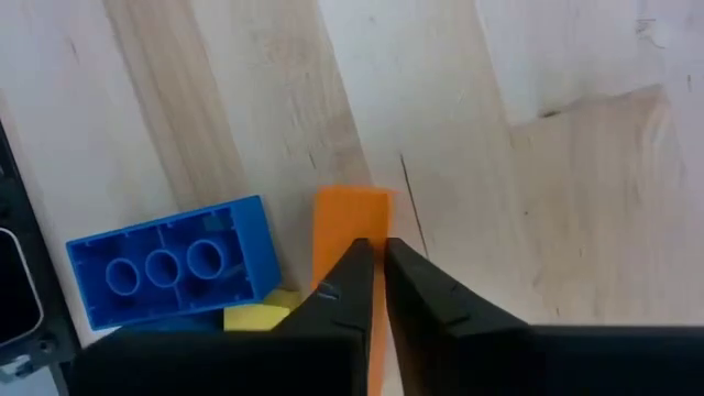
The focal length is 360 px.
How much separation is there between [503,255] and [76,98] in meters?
0.17

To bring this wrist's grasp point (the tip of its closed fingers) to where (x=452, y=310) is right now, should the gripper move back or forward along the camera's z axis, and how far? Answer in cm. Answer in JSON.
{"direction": "back", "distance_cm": 4.5}

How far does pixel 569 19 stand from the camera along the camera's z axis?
0.339ft

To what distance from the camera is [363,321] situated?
0.06 m

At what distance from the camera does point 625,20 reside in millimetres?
101

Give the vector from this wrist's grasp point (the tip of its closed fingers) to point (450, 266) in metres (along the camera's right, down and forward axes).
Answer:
(0.022, 0.005, 0.009)

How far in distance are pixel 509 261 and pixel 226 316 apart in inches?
3.72

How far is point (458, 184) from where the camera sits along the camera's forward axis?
0.12 metres

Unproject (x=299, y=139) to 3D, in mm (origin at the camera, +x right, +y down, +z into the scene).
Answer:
(-17, -20, 122)

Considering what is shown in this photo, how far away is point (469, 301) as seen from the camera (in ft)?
0.22

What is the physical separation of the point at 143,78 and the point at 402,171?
0.10 meters

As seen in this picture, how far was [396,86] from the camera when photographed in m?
0.12

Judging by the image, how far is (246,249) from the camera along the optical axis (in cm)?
10.8

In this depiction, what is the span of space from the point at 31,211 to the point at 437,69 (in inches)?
6.62

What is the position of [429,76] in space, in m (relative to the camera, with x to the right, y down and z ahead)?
(0.025, -0.038, 0.112)

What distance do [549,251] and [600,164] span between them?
0.099ft

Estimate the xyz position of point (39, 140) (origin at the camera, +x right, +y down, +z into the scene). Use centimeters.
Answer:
(-12.5, -2.3, 14.2)

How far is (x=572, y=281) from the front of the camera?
0.367 ft

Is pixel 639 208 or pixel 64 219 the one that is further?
pixel 64 219

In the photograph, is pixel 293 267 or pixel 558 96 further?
pixel 293 267

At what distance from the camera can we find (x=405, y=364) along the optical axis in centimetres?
8.2

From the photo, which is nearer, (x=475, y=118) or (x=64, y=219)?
(x=475, y=118)

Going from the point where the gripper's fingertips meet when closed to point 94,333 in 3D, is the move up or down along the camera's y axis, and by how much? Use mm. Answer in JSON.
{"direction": "down", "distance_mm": 38}

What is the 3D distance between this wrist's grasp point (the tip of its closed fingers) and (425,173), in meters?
0.03

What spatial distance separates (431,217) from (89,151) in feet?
0.43
